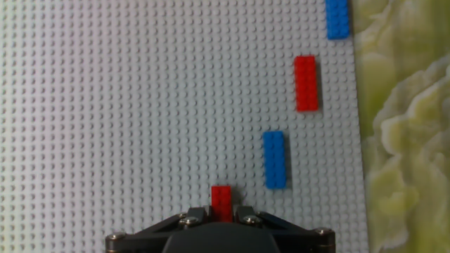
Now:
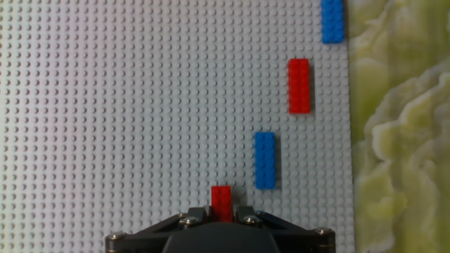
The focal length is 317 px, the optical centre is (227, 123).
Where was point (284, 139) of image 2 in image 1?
[293, 137]
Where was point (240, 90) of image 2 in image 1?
[247, 89]
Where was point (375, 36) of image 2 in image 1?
[380, 30]
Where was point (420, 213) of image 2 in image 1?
[432, 207]
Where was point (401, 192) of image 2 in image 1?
[412, 187]
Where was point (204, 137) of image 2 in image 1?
[212, 138]
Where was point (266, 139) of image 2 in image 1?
[275, 138]
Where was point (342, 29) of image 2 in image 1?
[348, 24]
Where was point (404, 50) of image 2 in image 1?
[410, 44]
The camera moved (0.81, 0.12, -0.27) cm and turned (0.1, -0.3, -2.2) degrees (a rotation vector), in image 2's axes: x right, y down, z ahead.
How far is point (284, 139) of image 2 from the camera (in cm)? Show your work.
In image 1: (293, 137)
Lens distortion: small
Without the rotation = (293, 137) rotated by (-0.1, 0.3, 2.2) degrees = (294, 140)
Shift in x = 294 - 284 = 10 px
Pixels from centre = 294 - 227 = 67 px
Depth = (focal length * move right - pixels from centre * move ahead) / shift = (317 * 0.81 - 67 * (-0.27)) / 10 = (256.77 - (-18.09)) / 10 = 274.86 / 10 = 27.5 cm
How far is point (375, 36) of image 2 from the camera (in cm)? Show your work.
In image 1: (380, 30)
Lens distortion: small
Without the rotation = (380, 30) rotated by (-0.1, 0.3, 2.2) degrees = (385, 36)
Shift in x = 385 - 375 = 10 px
Pixels from centre = 385 - 227 = 158 px
Depth = (focal length * move right - pixels from centre * move ahead) / shift = (317 * 0.81 - 158 * (-0.27)) / 10 = (256.77 - (-42.66)) / 10 = 299.43 / 10 = 29.9 cm
